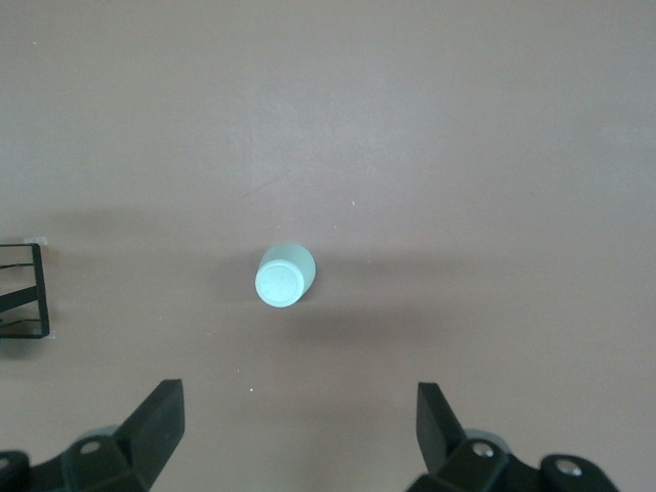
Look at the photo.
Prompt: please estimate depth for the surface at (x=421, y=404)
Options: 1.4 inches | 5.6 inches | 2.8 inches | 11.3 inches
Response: 5.6 inches

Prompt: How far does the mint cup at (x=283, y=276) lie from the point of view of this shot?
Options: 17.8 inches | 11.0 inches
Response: 17.8 inches

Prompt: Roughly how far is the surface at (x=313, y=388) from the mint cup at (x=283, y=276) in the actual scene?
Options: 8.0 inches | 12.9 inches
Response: 8.0 inches

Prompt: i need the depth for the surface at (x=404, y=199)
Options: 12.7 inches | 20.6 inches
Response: 20.6 inches

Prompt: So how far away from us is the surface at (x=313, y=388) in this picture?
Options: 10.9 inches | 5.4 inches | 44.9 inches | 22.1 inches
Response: 22.1 inches

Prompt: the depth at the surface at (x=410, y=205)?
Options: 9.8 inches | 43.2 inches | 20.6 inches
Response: 20.6 inches

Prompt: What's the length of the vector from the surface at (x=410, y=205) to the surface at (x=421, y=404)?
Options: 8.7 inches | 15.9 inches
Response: 15.9 inches

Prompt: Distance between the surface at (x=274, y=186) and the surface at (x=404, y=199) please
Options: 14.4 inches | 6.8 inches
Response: 6.8 inches

